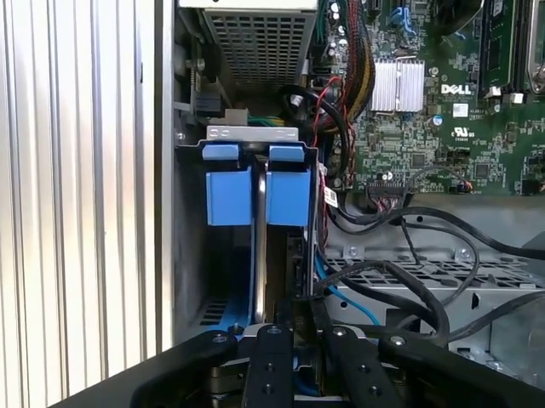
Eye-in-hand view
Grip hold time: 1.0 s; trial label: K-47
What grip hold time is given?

The grip hold time is 1.0 s.

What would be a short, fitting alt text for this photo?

Robot gripper inside an open computer case

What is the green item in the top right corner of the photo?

A circuit board

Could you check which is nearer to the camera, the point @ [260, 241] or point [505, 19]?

The point @ [260, 241].

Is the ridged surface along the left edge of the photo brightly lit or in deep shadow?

Brightly lit

